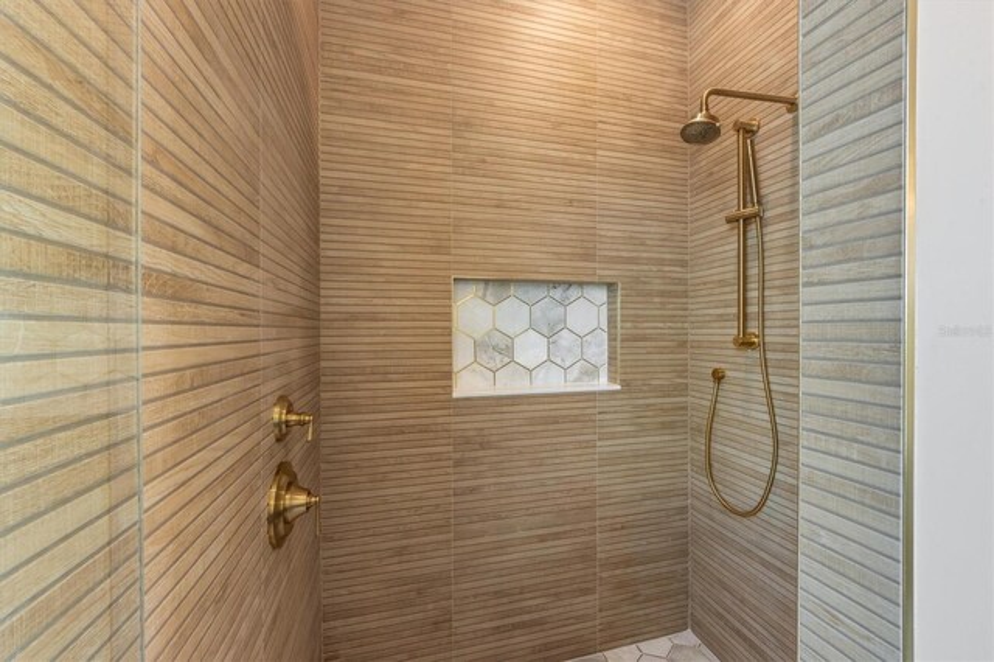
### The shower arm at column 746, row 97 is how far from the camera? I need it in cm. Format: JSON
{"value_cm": 149.7}

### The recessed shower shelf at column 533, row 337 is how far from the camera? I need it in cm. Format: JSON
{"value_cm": 186.8}

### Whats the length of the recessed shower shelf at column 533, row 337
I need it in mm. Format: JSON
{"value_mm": 611}

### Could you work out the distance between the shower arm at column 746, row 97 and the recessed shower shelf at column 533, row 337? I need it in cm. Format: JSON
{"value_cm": 101.5}

